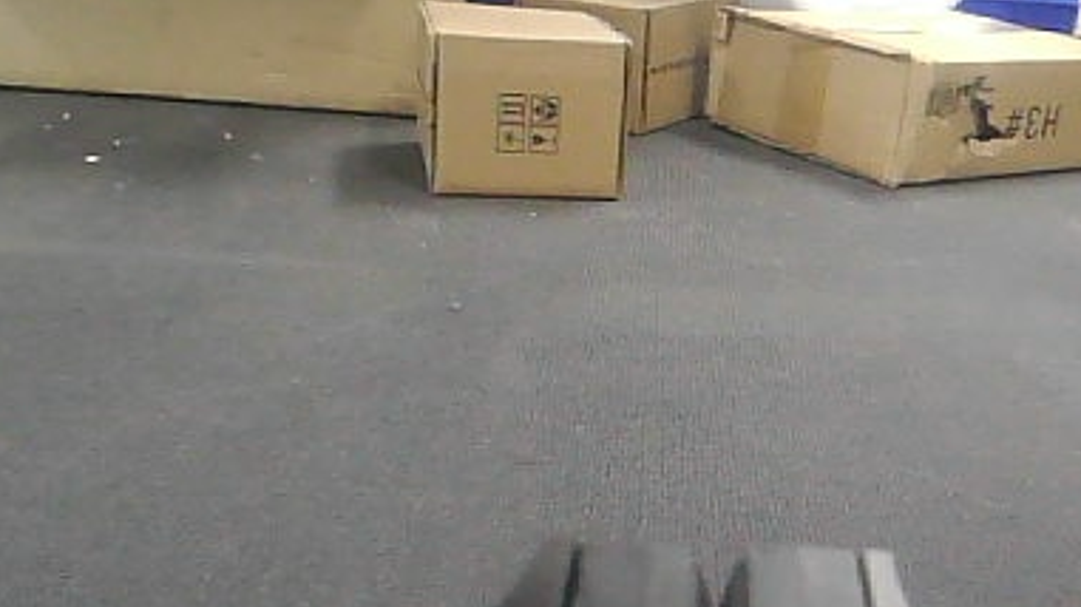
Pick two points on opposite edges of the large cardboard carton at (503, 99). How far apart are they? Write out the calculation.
Physical size ≈ 11.6 cm
Edge pixels: (421, 97), (626, 103)
Size in the image = sqrt((626 - 421)^2 + (103 - 97)^2) = 205 px
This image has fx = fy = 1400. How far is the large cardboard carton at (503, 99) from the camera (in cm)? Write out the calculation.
Distance from the camera = focal length * physical size / size in the image = 1400 * 11.6 / 205 = 79.2 cm
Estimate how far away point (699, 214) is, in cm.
82.1
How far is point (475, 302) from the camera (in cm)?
64.4
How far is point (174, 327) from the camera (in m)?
0.582
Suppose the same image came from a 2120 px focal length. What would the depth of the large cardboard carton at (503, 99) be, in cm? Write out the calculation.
Distance from the camera = focal length * physical size / size in the image = 2120 * 11.6 / 205 = 120.0 cm
